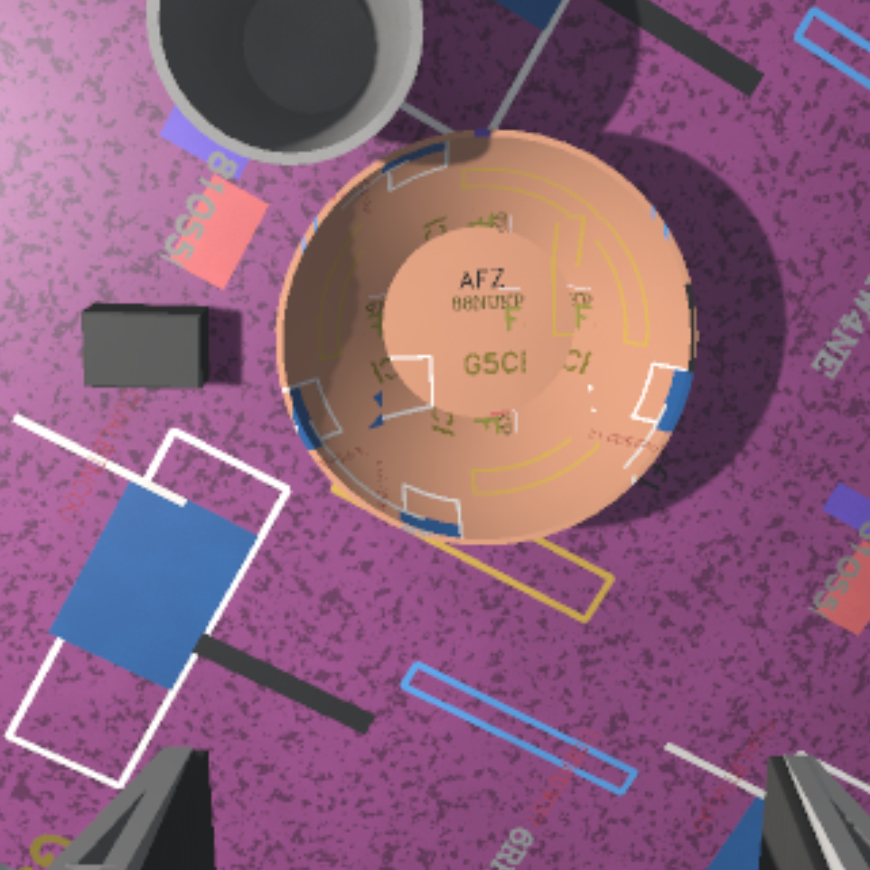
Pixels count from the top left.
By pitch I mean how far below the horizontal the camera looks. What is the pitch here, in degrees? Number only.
75
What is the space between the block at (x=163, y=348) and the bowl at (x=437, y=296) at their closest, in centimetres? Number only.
4
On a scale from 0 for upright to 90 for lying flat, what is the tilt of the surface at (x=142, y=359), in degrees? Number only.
90
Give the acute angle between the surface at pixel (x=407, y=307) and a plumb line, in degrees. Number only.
90
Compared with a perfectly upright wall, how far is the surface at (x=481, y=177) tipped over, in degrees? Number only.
37
